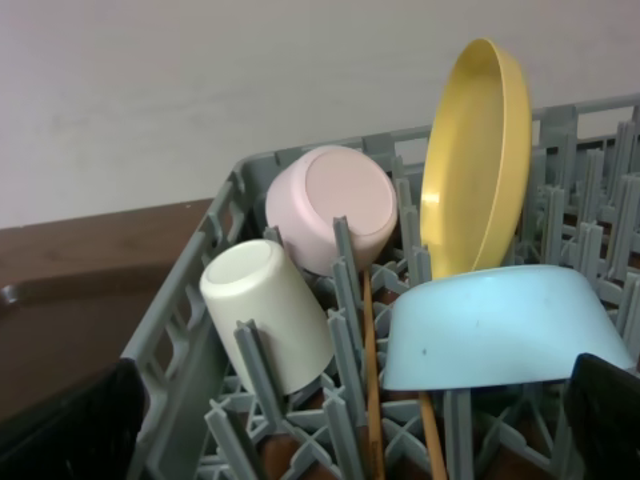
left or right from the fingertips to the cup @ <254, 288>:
left
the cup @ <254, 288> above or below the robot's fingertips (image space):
above
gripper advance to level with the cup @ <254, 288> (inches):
5.7
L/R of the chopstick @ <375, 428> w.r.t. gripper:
right
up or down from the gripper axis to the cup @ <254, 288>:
down
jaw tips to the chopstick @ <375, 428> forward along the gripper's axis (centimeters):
10.9
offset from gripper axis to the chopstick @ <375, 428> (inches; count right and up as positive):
0.6, -5.2
